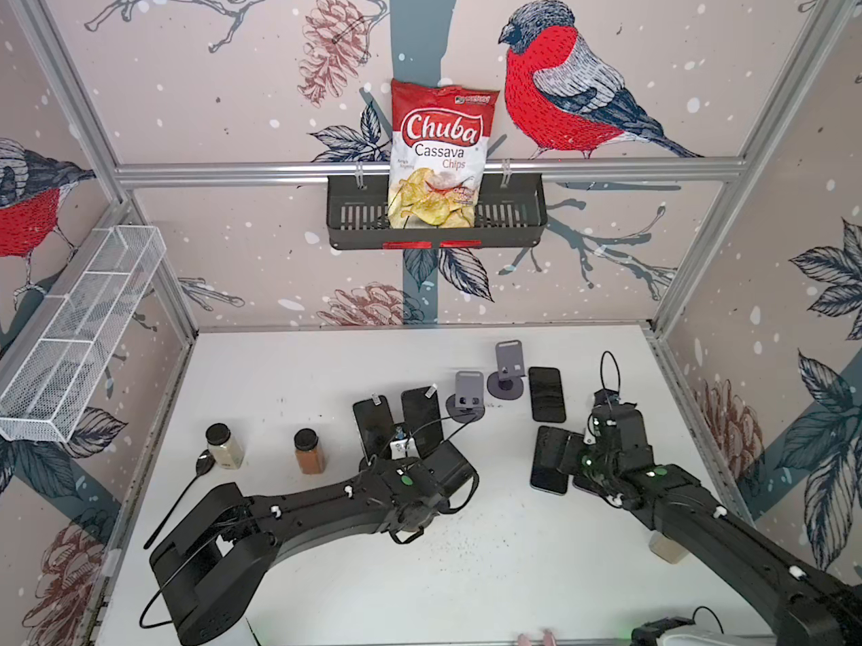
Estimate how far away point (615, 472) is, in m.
0.69
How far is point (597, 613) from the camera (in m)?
0.82
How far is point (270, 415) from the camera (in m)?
1.07
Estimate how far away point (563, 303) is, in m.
1.23
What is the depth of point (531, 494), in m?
0.95
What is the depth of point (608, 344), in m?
1.22
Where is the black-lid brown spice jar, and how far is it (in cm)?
(306, 440), 90.8 cm
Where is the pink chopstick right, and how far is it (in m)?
(552, 640), 0.794 m
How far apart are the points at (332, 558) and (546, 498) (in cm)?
41.7
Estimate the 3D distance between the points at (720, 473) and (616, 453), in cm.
53.5
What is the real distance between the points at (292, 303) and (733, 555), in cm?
100.7
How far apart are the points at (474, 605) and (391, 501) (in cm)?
36.8
